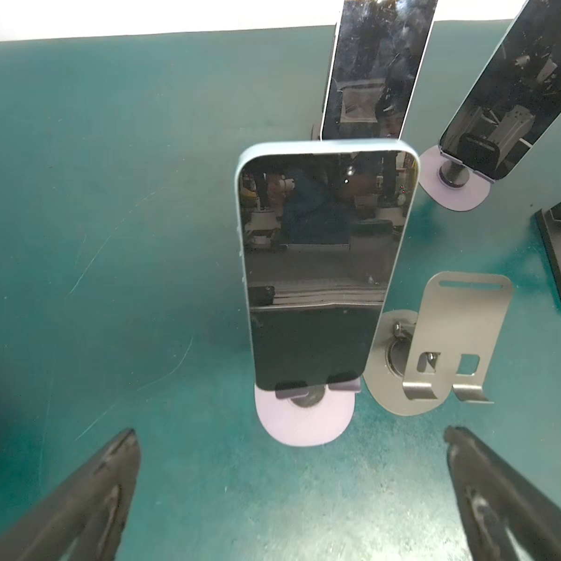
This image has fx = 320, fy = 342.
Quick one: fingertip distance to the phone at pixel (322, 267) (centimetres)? 7.2 cm
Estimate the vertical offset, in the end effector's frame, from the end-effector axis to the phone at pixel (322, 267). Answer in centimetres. 2.4 cm up
